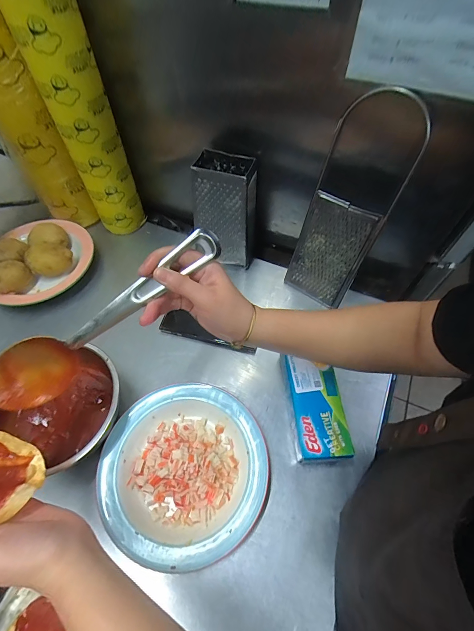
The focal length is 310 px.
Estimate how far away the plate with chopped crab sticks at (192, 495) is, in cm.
40.9
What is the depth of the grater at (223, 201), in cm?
56.4
